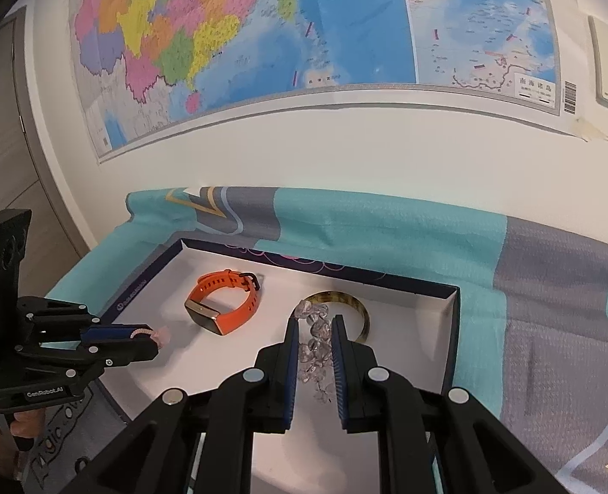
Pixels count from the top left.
Prompt: Of the two, the point at <352, 451> and the point at <316, 224>, which one is farther back?
Response: Ranking the point at <352, 451> and the point at <316, 224> by depth, the farther comes out as the point at <316, 224>.

Prompt: Which is further into the scene, the point at <507, 115> or the point at <276, 451>?
Response: Of the two, the point at <507, 115> and the point at <276, 451>, the farther is the point at <507, 115>.

Prompt: Next: the point at <273, 266> or the point at <221, 400>, which is closer to the camera?
Response: Of the point at <221, 400> and the point at <273, 266>, the one nearer the lens is the point at <221, 400>.

Prompt: What's the depth to the point at <266, 93>?
Response: The distance between the camera and the point at <266, 93> comes out to 24.8 cm.

